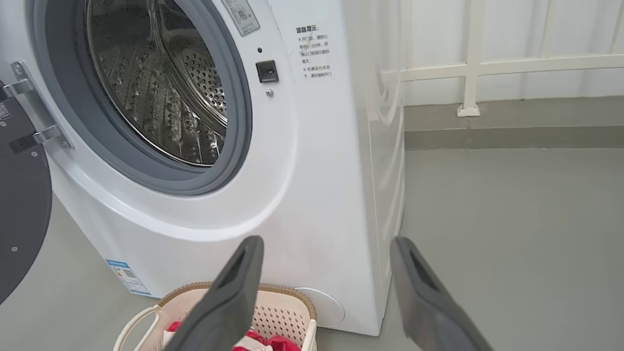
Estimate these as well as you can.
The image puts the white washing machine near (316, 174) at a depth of 39.1 centimetres.
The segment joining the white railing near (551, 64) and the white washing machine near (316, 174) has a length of 101.4 centimetres.
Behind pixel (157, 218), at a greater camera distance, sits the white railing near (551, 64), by 41.3 centimetres.
